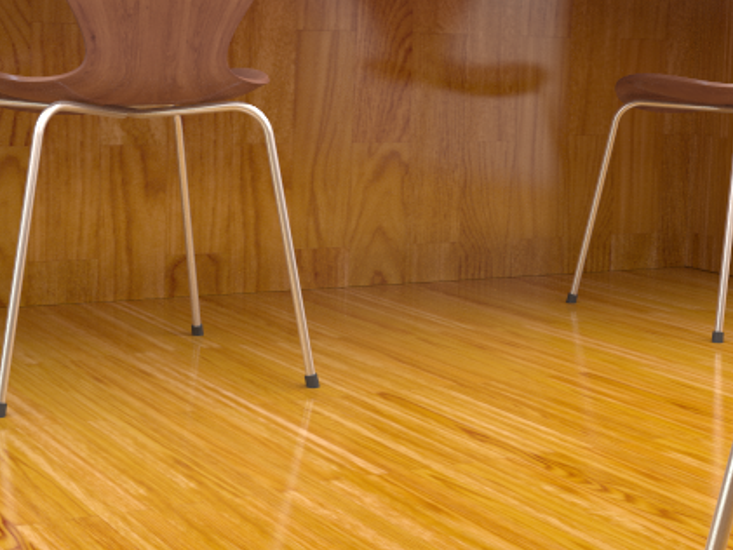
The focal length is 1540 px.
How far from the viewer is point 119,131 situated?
2492mm

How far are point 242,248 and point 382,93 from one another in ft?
1.24

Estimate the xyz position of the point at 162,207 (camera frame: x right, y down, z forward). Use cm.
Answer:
(-34, -11, 255)

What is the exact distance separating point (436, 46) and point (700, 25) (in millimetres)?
609

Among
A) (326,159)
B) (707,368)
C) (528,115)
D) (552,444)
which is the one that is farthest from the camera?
(528,115)

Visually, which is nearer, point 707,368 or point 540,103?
point 707,368

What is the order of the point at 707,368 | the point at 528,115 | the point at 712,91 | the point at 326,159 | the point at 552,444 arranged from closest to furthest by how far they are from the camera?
1. the point at 552,444
2. the point at 707,368
3. the point at 712,91
4. the point at 326,159
5. the point at 528,115

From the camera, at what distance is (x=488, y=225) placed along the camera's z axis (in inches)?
113

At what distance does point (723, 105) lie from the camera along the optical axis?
8.48ft

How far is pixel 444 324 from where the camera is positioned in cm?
243

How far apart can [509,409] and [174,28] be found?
61 centimetres

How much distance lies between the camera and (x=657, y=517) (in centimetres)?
148

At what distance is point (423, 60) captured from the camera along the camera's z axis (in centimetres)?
276

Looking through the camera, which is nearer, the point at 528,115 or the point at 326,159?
the point at 326,159

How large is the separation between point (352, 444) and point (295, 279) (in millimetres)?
311

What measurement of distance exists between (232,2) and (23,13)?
0.65 m

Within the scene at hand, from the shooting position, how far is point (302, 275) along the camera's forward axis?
2.70 metres

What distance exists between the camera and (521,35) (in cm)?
286

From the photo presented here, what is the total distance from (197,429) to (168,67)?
0.44 metres

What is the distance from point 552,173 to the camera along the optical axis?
2.94m

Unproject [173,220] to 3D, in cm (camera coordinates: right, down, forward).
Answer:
(-32, -9, 256)

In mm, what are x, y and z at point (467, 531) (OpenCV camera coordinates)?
(91, 232, 1422)

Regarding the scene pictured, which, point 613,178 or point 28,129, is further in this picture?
point 613,178
